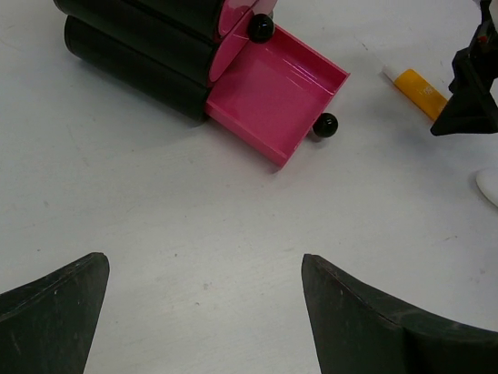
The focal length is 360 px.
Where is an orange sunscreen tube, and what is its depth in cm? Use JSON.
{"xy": [421, 93], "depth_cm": 49.8}
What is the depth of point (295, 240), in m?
0.401
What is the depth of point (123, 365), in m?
0.328
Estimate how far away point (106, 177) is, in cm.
40.1
